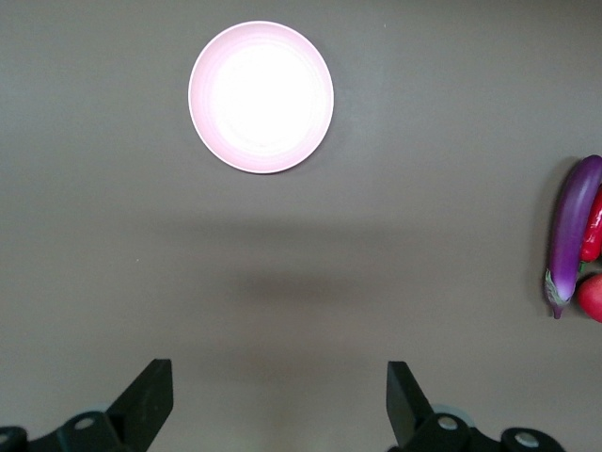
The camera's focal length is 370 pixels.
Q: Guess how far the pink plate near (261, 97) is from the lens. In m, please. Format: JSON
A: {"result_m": 0.507}
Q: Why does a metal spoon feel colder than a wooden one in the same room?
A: Metal conducts heat away from your hand faster than wood does.
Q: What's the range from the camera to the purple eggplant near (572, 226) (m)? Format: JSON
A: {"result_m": 0.522}
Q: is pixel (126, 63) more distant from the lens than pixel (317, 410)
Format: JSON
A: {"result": false}
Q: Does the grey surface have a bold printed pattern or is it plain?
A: It's plain
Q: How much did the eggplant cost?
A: Can't tell from the photo
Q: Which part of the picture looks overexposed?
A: The middle of the plate
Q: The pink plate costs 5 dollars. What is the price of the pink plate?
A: 5 dollars
